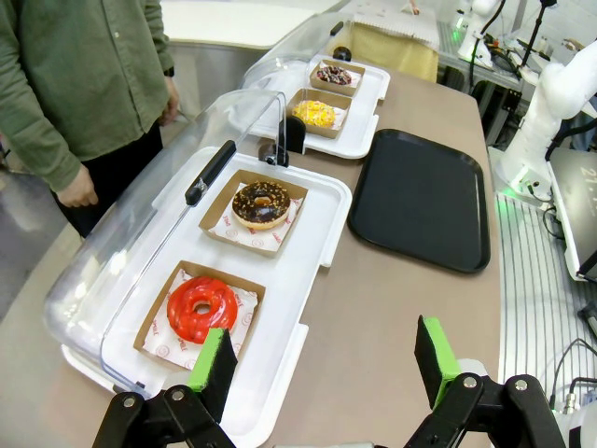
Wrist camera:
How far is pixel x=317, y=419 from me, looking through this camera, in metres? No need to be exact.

Roughly 0.37 m.

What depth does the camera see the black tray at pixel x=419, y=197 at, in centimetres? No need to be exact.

62 cm, roughly.

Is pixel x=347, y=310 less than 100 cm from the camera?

Yep

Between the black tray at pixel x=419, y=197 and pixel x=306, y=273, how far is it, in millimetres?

Just about 284 mm.

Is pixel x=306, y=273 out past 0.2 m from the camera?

Yep

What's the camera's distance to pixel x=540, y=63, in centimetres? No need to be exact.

The camera is 131 cm from pixel x=540, y=63.

